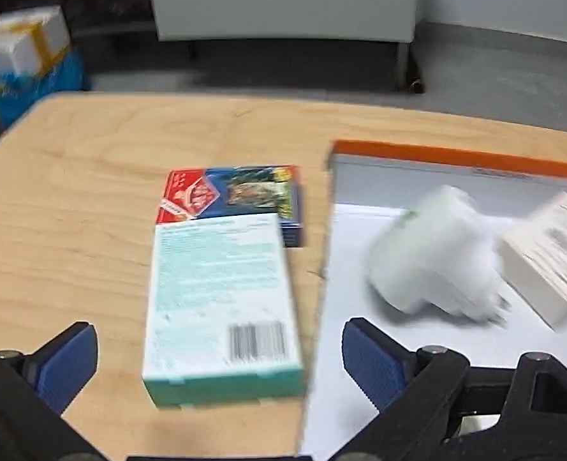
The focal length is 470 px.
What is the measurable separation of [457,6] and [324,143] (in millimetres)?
1317

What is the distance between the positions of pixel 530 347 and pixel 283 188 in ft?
0.594

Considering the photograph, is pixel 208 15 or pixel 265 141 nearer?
pixel 265 141

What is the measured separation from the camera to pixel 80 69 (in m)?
1.214

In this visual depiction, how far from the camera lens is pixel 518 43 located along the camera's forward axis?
4.640 ft

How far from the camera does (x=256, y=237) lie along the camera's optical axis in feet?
0.842

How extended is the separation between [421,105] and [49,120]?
0.975 meters

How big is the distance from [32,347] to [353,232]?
206 millimetres

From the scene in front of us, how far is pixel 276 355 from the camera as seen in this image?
205 millimetres

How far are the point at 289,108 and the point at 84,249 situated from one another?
218 mm

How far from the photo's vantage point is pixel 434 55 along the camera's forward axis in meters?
1.387

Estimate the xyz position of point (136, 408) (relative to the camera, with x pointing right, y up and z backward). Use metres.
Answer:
(-0.071, -0.089, -0.218)

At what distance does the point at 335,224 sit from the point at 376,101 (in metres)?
0.958

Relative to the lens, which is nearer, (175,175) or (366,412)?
(366,412)

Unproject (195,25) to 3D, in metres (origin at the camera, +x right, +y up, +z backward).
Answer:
(-0.198, 0.482, -1.037)

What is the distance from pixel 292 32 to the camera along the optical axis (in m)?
1.035

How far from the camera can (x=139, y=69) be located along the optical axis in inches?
52.85

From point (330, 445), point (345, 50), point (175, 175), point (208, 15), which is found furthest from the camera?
point (345, 50)

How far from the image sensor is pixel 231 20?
1023mm

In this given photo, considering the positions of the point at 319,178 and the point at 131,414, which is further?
the point at 319,178

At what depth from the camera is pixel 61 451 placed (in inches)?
2.26

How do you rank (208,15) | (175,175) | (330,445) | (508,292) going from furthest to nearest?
(208,15)
(175,175)
(508,292)
(330,445)

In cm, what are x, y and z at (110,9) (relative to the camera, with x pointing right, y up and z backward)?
(-48.0, 63.1, -119.1)
